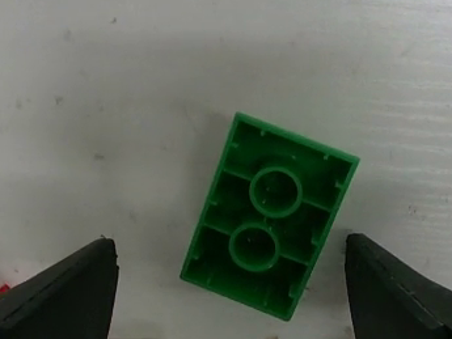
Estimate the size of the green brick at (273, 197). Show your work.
Actual size ≈ 4.7 cm
Edge pixels: (235, 299), (297, 135)
Apparent size = √((297 − 235)² + (299 − 135)²) = 175 px
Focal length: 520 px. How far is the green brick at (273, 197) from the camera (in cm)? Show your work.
Distance from the camera = focal length × actual size ÷ apparent size = 520 × 4.7 ÷ 175 = 14.0 cm
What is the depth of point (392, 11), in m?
0.132
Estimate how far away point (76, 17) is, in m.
0.146
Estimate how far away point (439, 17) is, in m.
0.131
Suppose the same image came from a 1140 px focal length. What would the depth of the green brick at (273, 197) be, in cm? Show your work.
Distance from the camera = focal length × actual size ÷ apparent size = 1140 × 4.7 ÷ 175 = 30.6 cm
